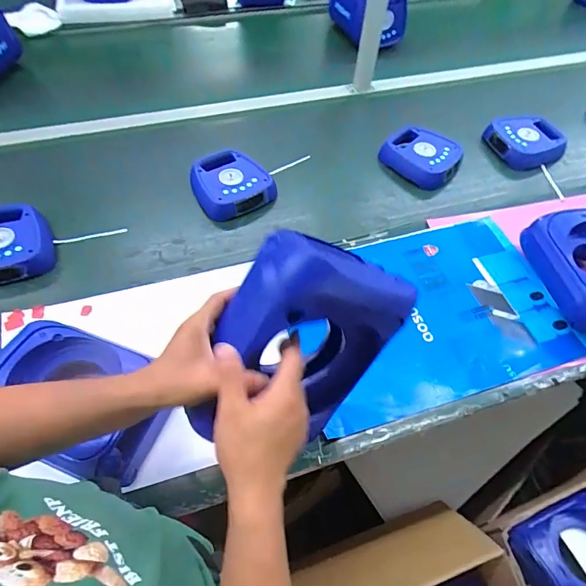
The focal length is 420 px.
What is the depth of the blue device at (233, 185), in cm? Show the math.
Opposite edges: (198, 204), (270, 174)
Real size ≈ 16.8 cm
Size in pixels = √((270 − 198)² + (204 − 174)²) = 78 px
Distance from the camera = focal length × real size / size in pixels = 420 × 16.8 / 78 = 90.5 cm
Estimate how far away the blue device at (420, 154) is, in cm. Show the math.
Opposite edges: (389, 136), (454, 176)
Real size ≈ 18.0 cm
Size in pixels = √((454 − 389)² + (176 − 136)²) = 76 px
Distance from the camera = focal length × real size / size in pixels = 420 × 18.0 / 76 = 99.5 cm
